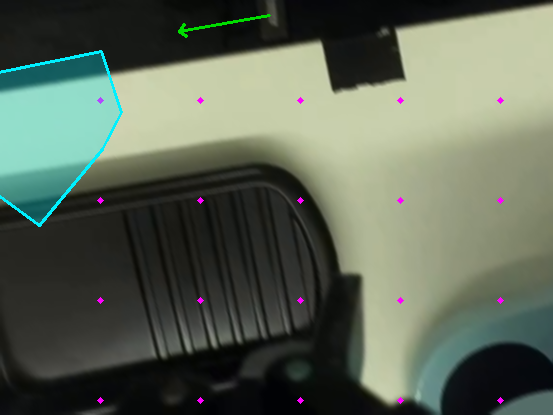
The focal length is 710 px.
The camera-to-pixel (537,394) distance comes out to 14.6 inches.
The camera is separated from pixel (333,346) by 4.9 inches.
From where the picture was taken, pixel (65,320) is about 20.8 inches away.
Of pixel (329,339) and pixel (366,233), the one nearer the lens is pixel (329,339).
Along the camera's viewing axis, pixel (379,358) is 20.7 inches out.
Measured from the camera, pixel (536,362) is 18.8 inches away.
